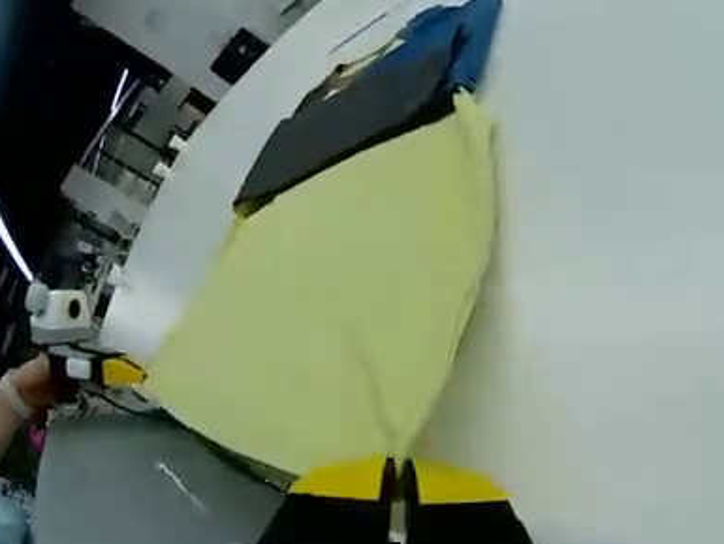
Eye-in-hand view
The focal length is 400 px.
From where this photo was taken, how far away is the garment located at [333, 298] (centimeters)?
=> about 21.7cm
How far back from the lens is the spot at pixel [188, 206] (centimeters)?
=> about 80.3cm
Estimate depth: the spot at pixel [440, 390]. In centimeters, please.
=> about 14.8cm
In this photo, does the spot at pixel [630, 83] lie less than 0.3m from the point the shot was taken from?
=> yes
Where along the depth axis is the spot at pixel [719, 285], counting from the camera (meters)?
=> about 0.091m
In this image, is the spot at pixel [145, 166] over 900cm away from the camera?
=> no
